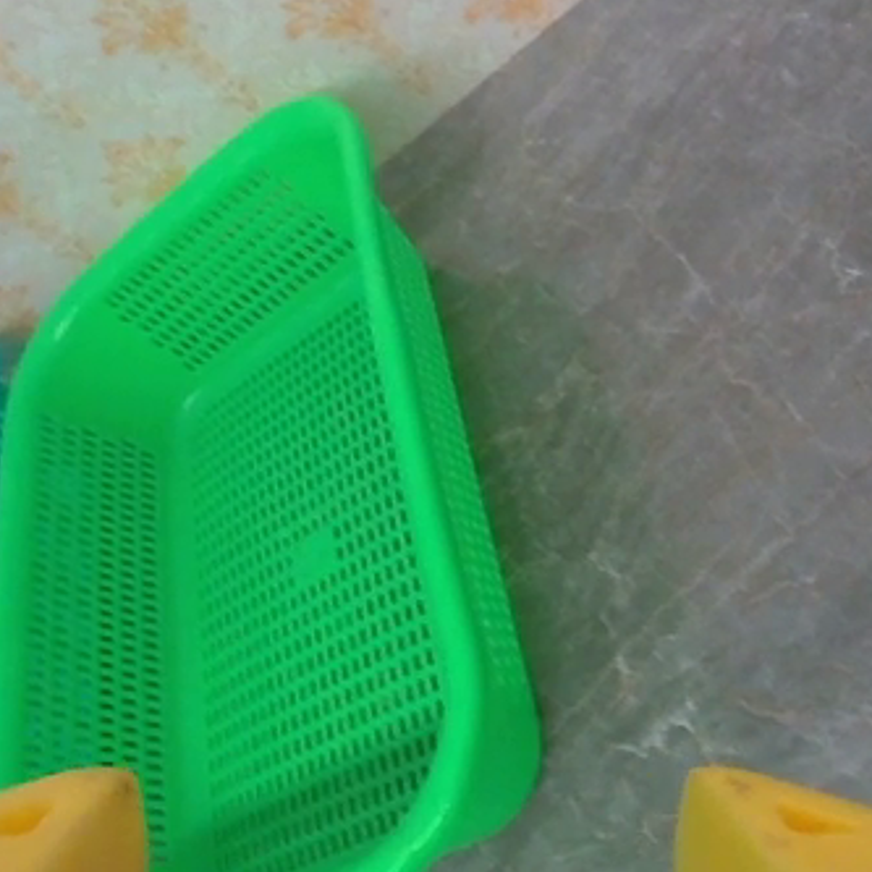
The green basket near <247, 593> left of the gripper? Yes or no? yes
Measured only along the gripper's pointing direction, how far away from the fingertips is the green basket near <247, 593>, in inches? 14.3
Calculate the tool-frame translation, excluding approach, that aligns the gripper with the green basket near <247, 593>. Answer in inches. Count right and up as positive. (-3.2, -9.1)
